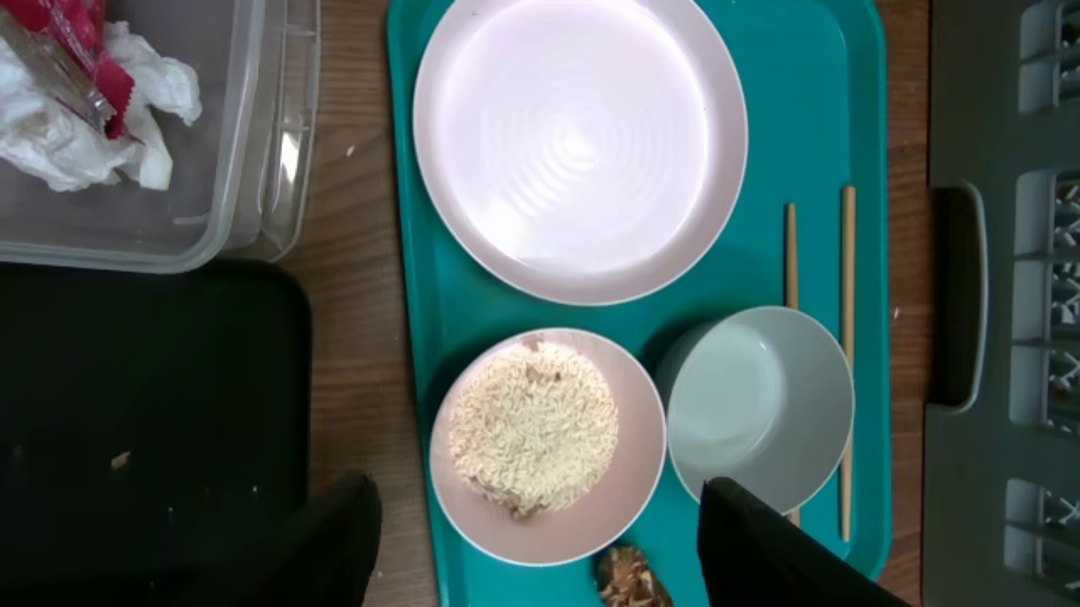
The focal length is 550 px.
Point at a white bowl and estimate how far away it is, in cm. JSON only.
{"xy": [545, 540], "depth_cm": 28.8}
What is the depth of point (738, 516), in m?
0.078
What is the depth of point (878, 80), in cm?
34.6
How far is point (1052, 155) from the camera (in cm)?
31.2
